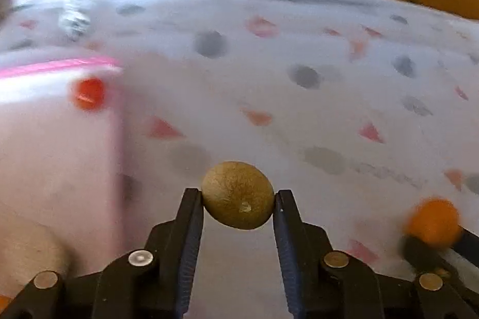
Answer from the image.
[request] Of the statements the small brownish-green fruit seen at column 237, row 193 is nearer or the small red tomato seen at column 88, row 93 is nearer, regarding closeness to the lens, which one is an error?
[reply] the small red tomato is nearer
[request] Suppose the small red tomato seen at column 88, row 93 and the small brownish-green fruit seen at column 237, row 193 trade spots. Would the small red tomato seen at column 88, row 93 then be the one farther left in the image?
[reply] no
[request] If you traced a finger across the picture starting from its right side, would it hit the small brownish-green fruit seen at column 237, row 193 after the small red tomato seen at column 88, row 93?
[reply] no
